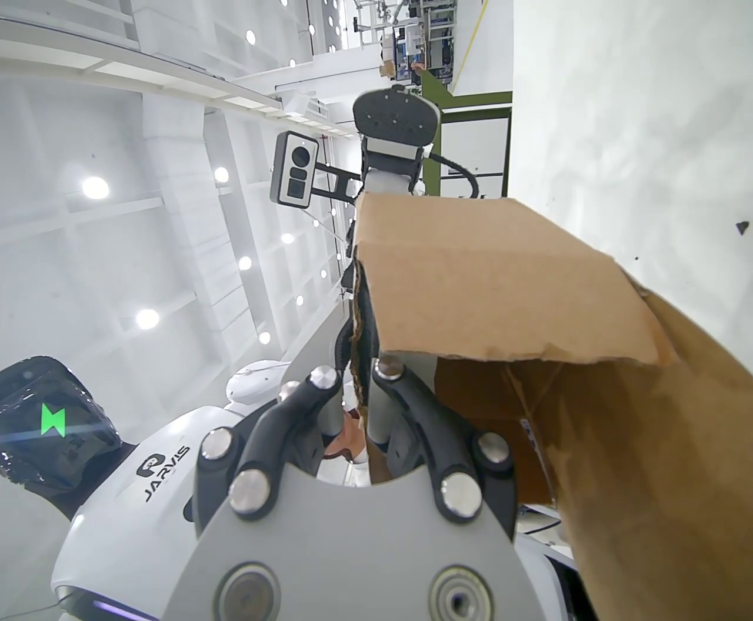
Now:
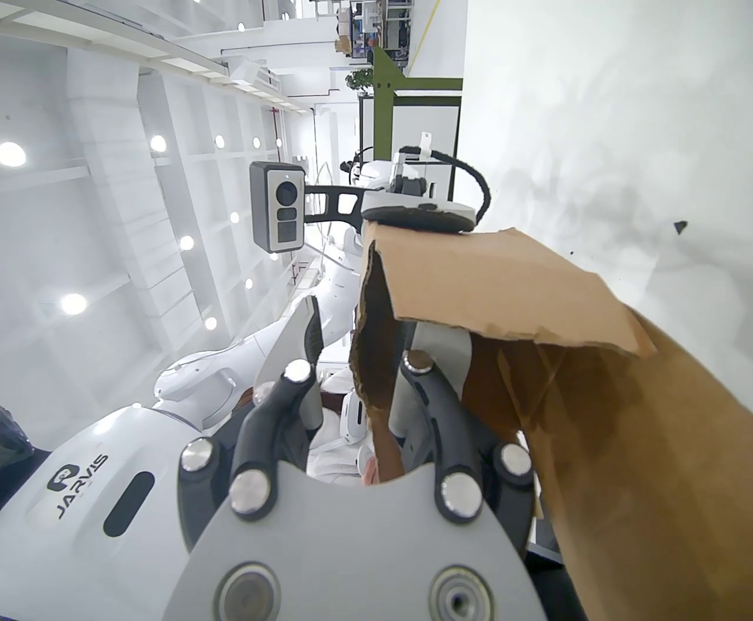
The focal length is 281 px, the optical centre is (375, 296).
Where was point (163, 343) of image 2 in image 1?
[223, 355]
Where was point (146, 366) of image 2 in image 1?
[207, 375]
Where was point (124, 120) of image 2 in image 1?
[192, 155]
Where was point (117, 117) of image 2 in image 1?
[186, 153]
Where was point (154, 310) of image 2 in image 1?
[216, 324]
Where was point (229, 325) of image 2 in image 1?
[281, 340]
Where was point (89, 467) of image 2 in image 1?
[174, 456]
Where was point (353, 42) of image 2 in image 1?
[397, 65]
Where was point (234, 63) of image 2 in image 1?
[287, 97]
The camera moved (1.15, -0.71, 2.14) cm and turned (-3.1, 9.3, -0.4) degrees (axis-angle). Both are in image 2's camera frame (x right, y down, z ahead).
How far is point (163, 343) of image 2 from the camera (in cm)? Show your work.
Same point in image 1: (223, 355)
Lens distortion: too large to triangulate
Estimated depth ≈ 416.6 cm
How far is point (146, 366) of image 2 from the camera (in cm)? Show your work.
Same point in image 1: (207, 375)
Lens distortion: too large to triangulate
Estimated depth ≈ 391.8 cm
